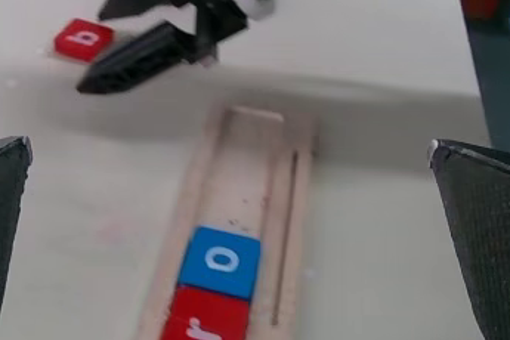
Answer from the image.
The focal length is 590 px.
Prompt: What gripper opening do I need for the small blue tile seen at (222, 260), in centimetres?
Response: About 3.2 cm, judging by the image.

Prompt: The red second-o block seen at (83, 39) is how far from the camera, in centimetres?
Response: About 36.7 cm from the camera.

